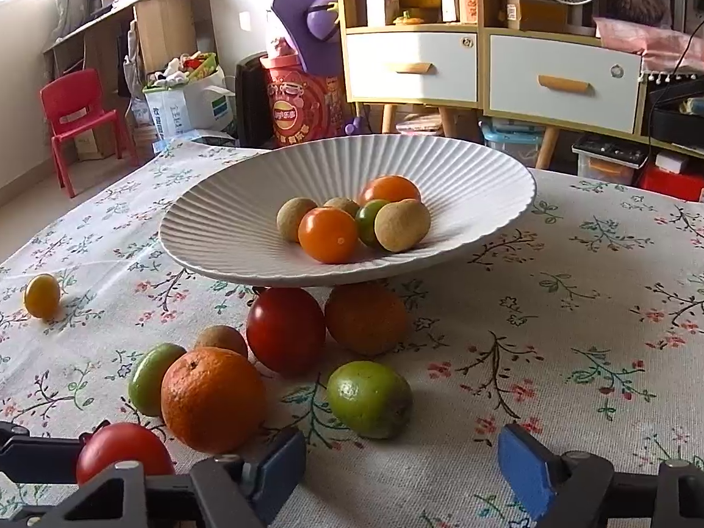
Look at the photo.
**Question:** Width of the green fruit please. No need to be exact.
**Answer:** 3 cm.

**Question:** How far from the camera would you say the green fruit is? No need to be exact.
**Answer:** 15 cm.

